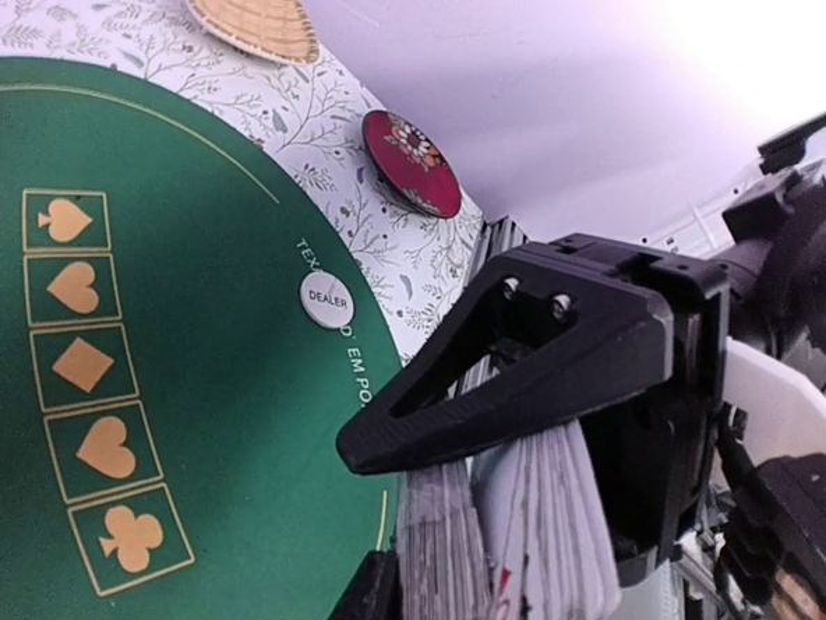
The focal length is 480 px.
From the end effector fingertips to the edge-on cards it is 2 centimetres.
The side of the gripper that the white DEALER disc is on is the left.
Only counting the approach direction, the white DEALER disc is forward of the fingertip plane by 26 centimetres.
